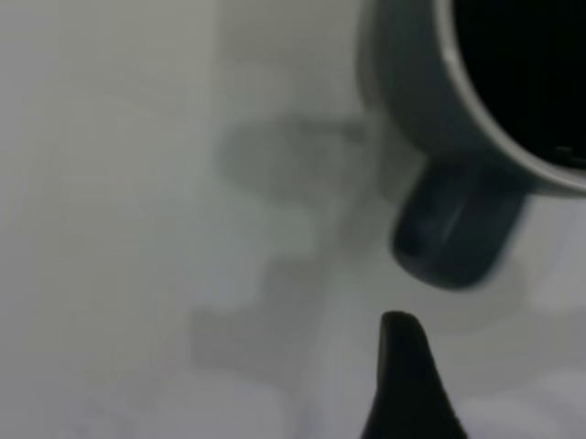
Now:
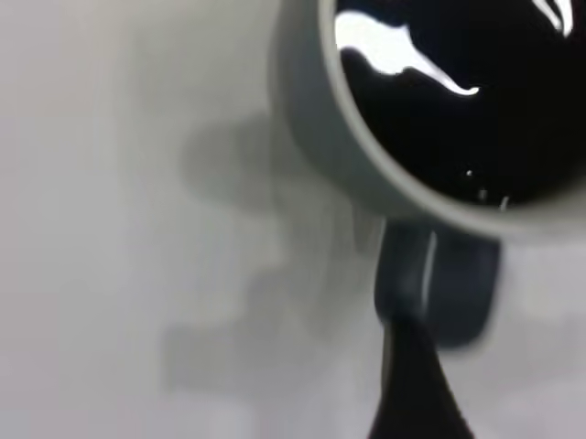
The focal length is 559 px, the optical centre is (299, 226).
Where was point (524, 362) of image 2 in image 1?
out of view
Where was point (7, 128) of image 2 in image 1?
out of view
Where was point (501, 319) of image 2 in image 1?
out of view
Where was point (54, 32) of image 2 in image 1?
out of view
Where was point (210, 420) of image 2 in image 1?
out of view
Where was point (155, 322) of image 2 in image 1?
out of view
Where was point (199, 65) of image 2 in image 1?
out of view
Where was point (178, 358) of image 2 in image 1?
out of view
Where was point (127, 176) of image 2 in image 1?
out of view
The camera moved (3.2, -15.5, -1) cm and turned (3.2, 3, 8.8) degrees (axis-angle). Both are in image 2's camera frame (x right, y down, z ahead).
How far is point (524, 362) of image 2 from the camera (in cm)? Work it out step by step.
In image 1: out of view, so can't triangulate
Depth ≈ 21.9 cm
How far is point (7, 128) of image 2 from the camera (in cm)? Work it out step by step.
In image 1: out of view, so can't triangulate
Depth ≈ 20.4 cm
